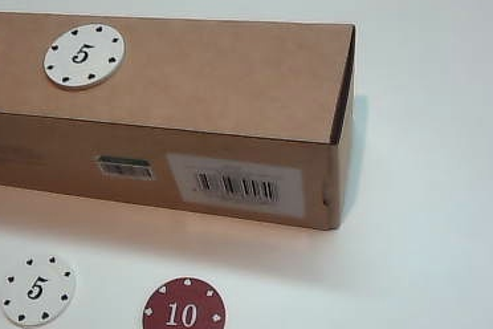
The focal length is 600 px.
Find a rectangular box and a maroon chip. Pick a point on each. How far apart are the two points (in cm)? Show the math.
Rectangular box: at (220, 118), depth ≈ 24.4 cm
Maroon chip: at (184, 311), depth ≈ 27.7 cm
Difference in the image plane ≈ 8.5 cm
Depth difference = 27.7 - 24.4 = 3.3 cm
Total distance = √(difference in the image plane² + depth difference²) = √(8.5² + 3.3²) = 9.1 cm
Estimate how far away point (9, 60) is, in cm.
29.0
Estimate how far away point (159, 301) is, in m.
0.282
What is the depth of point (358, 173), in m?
0.294
